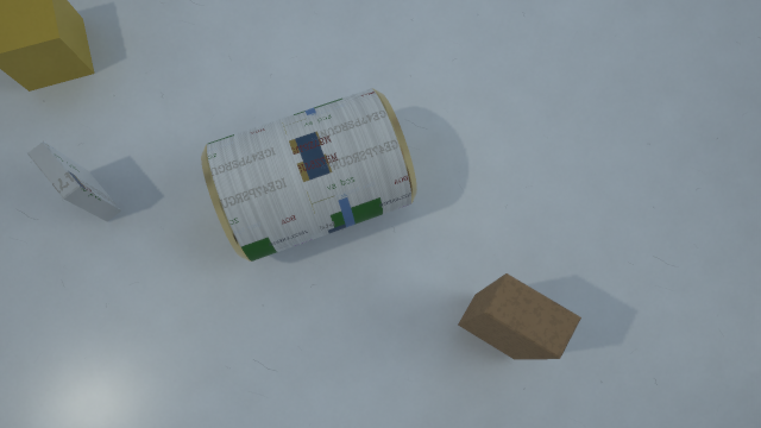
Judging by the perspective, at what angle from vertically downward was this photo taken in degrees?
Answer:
about 15°
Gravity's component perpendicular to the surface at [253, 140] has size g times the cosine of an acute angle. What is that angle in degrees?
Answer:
about 31°
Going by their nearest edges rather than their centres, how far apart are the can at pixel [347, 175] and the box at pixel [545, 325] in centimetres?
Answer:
about 7 cm
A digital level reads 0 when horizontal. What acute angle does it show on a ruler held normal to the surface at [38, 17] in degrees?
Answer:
about 90°
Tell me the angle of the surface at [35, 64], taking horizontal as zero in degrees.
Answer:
about 90°
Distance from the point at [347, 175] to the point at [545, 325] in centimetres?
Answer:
about 13 cm
